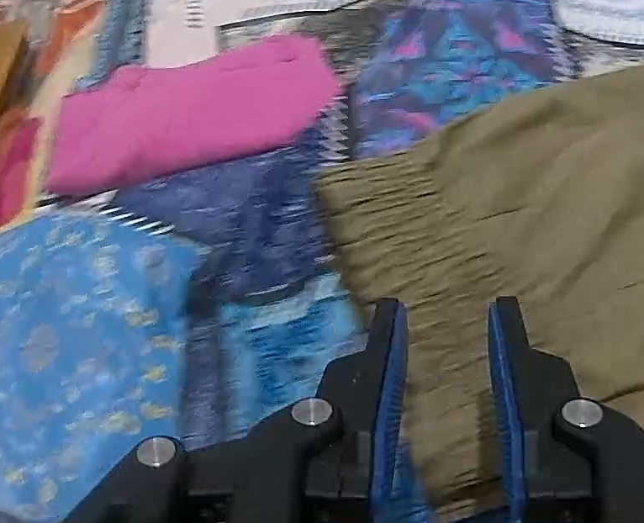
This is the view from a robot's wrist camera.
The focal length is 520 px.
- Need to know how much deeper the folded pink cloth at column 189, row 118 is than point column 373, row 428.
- 12.4 in.
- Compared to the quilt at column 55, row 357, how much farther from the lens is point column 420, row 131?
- 2.8 in.
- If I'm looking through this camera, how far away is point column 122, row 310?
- 11.4 in.
